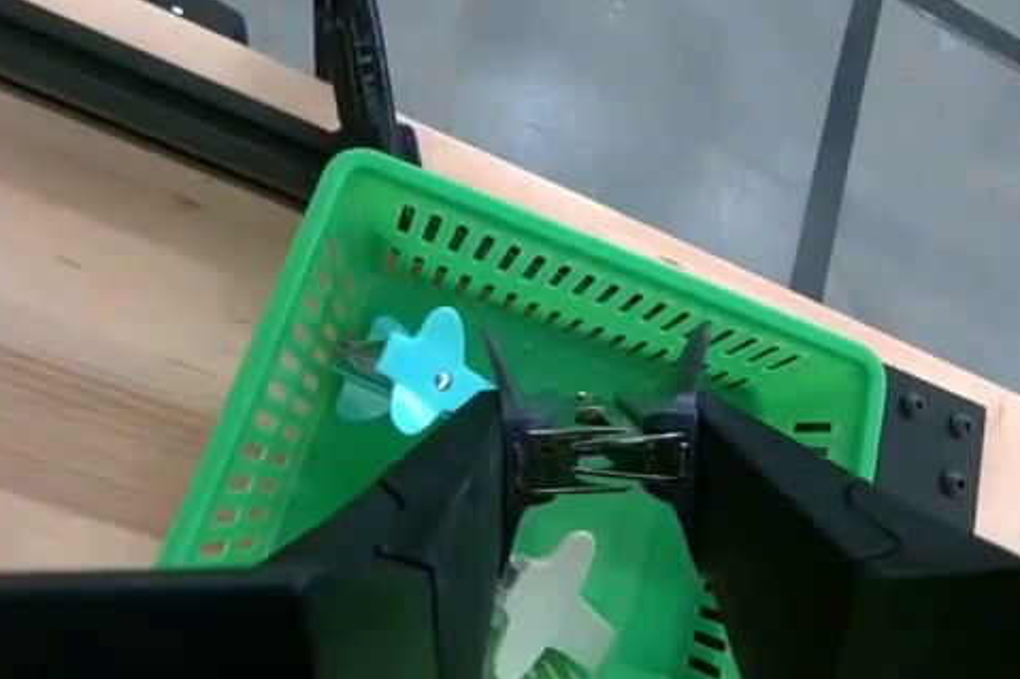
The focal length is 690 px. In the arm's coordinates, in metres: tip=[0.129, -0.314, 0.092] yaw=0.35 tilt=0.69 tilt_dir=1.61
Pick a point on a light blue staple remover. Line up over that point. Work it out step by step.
Light blue staple remover: at (420, 377)
Where the gripper would land: (604, 416)
Error right in the image ≈ -0.024 m
Error up in the image ≈ 0.019 m
Image right, in the arm's axes = (cos(yaw), sin(yaw)) = (cos(0.35), sin(0.35)) = (0.939, 0.343)
Image up, in the arm's axes = (-sin(yaw), cos(yaw)) = (-0.343, 0.939)
Move = error right · image right + error up · image up = -0.024 · (0.939, 0.343) + 0.019 · (-0.343, 0.939) = (-0.029, 0.010) m
Goal = tip + move = (0.129, -0.314) + (-0.029, 0.010) = (0.100, -0.304) m
Length of the move = √((-0.029)² + 0.010²) = 0.031 m
Lined up before the move (within 0.02 m)? 0.031 ≥ 0.02, so no
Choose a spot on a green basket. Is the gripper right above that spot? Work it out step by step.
Green basket: at (301, 405)
Where the gripper would land: (604, 416)
Error right in the image ≈ -0.053 m
Error up in the image ≈ 0.011 m
Image right, in the arm's axes = (cos(yaw), sin(yaw)) = (cos(0.35), sin(0.35)) = (0.939, 0.343)
Image up, in the arm's axes = (-sin(yaw), cos(yaw)) = (-0.343, 0.939)
Move = error right · image right + error up · image up = -0.053 · (0.939, 0.343) + 0.011 · (-0.343, 0.939) = (-0.054, -0.008) m
Goal = tip + move = (0.129, -0.314) + (-0.054, -0.008) = (0.075, -0.322) m
Length of the move = √((-0.054)² + (-0.008)²) = 0.055 m
Lined up (within 0.02 m)? 0.055 ≥ 0.02, so no
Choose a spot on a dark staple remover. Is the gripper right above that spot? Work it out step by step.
Dark staple remover: at (593, 456)
Where the gripper would land: (604, 416)
Error right in the image ≈ -0.006 m
Error up in the image ≈ -0.006 m
Image right, in the arm's axes = (cos(yaw), sin(yaw)) = (cos(0.35), sin(0.35)) = (0.939, 0.343)
Image up, in the arm's axes = (-sin(yaw), cos(yaw)) = (-0.343, 0.939)
Move = error right · image right + error up · image up = -0.006 · (0.939, 0.343) + (-0.006) · (-0.343, 0.939) = (-0.004, -0.008) m
Goal = tip + move = (0.129, -0.314) + (-0.004, -0.008) = (0.125, -0.322) m
Length of the move = √((-0.004)² + (-0.008)²) = 0.009 m
Lined up (within 0.02 m)? 0.009 < 0.02, so yes
